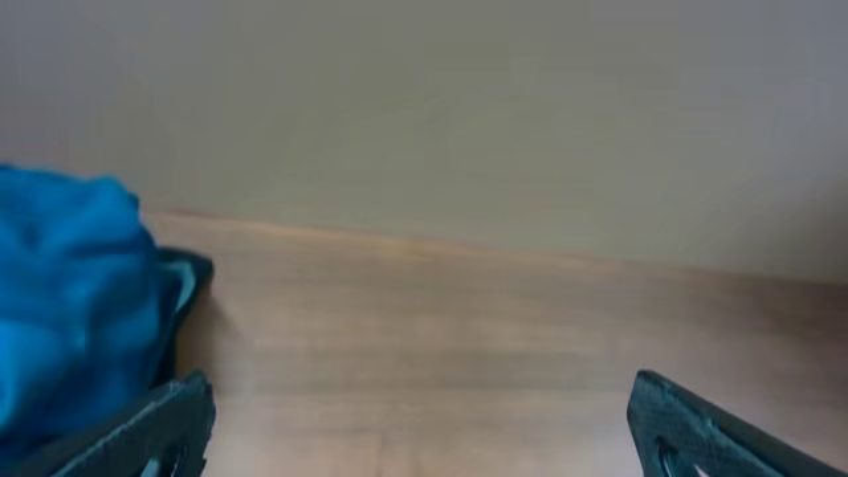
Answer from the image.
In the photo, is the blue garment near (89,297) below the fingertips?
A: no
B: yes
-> A
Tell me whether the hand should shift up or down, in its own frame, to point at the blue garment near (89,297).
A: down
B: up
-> A
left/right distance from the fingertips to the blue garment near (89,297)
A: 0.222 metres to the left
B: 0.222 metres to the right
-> A
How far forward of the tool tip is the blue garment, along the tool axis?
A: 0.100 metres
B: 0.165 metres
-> B
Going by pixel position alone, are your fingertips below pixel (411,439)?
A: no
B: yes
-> A
